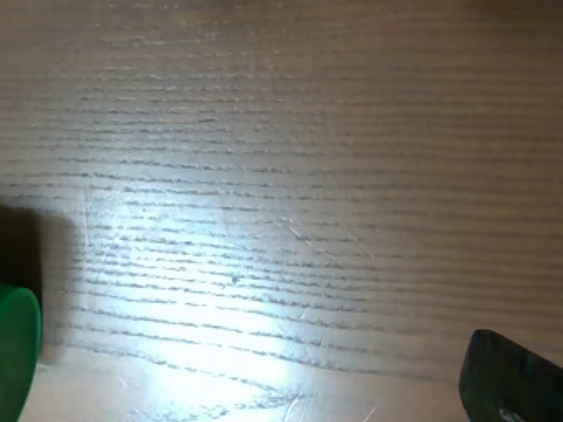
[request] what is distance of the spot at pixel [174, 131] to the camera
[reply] 19.3 centimeters
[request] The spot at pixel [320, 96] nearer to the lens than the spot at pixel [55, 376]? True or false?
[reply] True
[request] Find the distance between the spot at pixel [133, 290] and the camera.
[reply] 21.6 centimeters
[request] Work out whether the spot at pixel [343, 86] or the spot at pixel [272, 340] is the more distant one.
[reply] The spot at pixel [272, 340]
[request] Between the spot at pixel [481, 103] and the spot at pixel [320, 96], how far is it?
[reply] 5.3 centimeters
